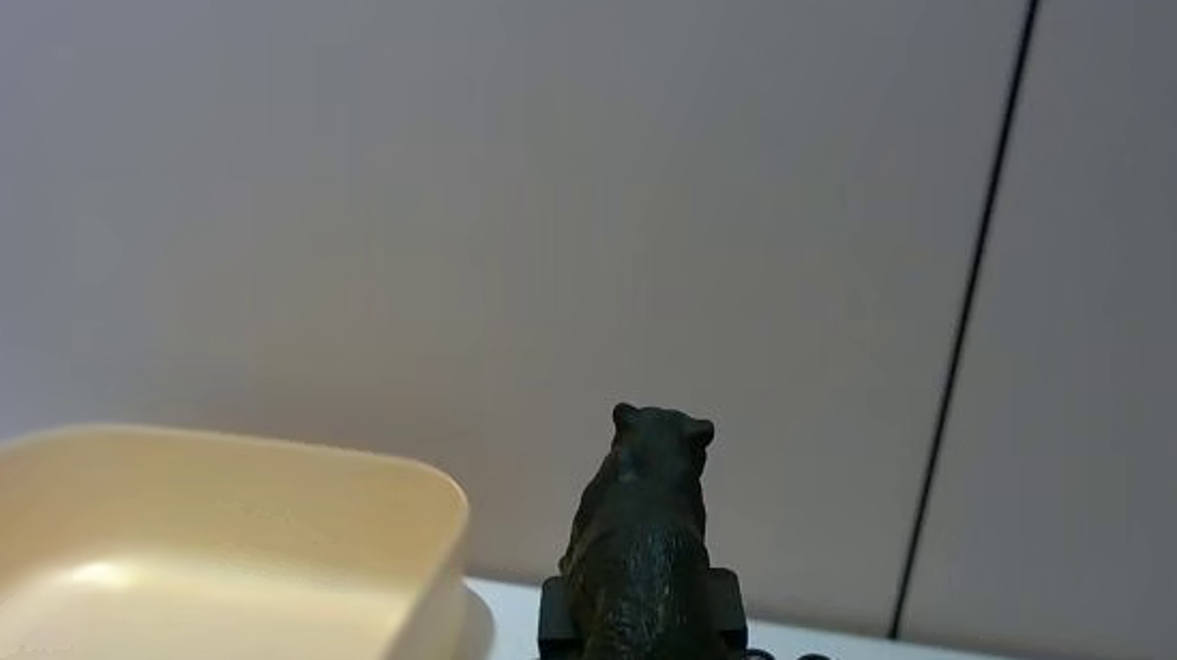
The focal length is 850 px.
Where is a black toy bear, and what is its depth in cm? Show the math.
Position in the image: (642, 538)
Endpoints: (567, 593), (709, 583)
Apparent size = √((709 − 567)² + (593 − 583)²) = 142 px
Real size ≈ 2.6 cm
Distance from the camera = focal length × real size ÷ apparent size = 850 × 2.6 ÷ 142 = 15.6 cm
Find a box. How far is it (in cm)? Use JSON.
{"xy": [260, 530], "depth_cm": 43.4}
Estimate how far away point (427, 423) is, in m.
0.430
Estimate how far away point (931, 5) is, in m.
0.304
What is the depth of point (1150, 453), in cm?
35.8
